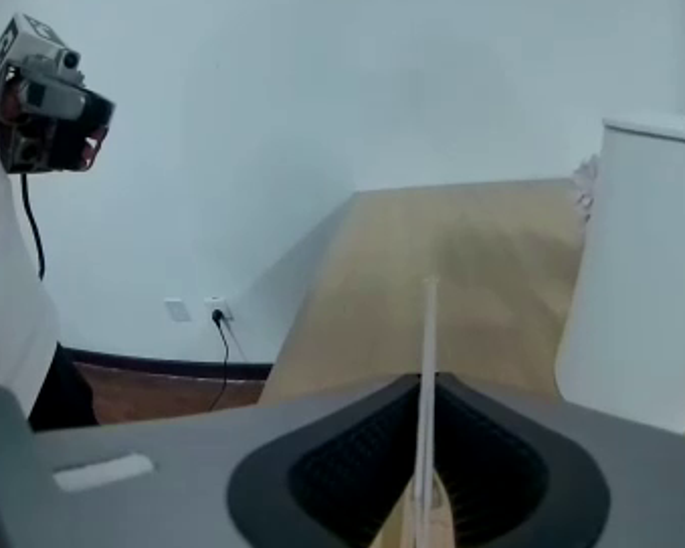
- Please give distance of the point at (253, 364) from the point at (621, 102). In inches, please. Reply in plain English.
- ~60.3 inches
- Please give distance of the point at (500, 116) from the point at (421, 59). In inches, please. Reply in plain English.
- ~9.5 inches
- Please give distance of the point at (619, 326) from the point at (532, 89). In inches, please. Reply in plain English.
- ~27.8 inches
- How far is the point at (253, 364) from where the picture was taken in inches? Reply in plain English.
- Somewhere near 49.0 inches.
- What distance is the point at (621, 102) from the camera at in inches? Reply in plain English.
- Approximately 19.6 inches.
- The point at (178, 375) further away than the point at (500, 116)? (yes/no)
- yes
